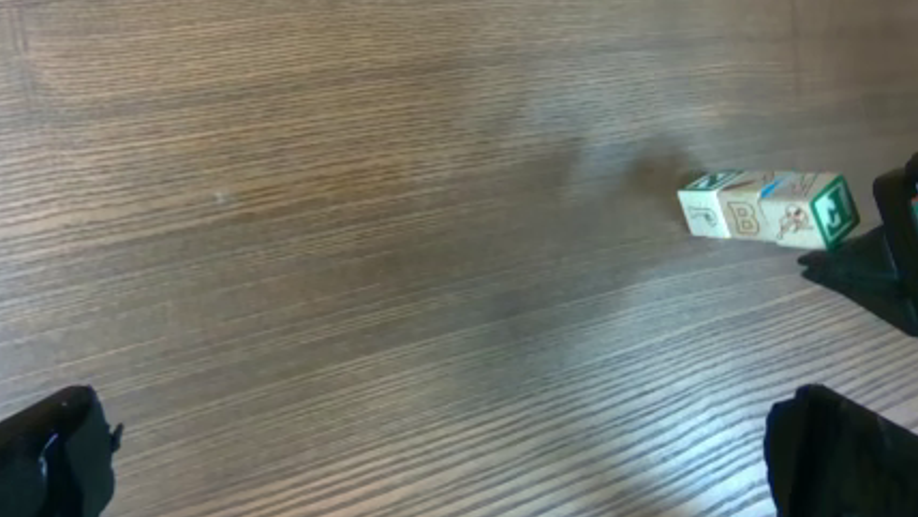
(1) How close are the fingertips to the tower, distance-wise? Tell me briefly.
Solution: Close to 31.6 cm.
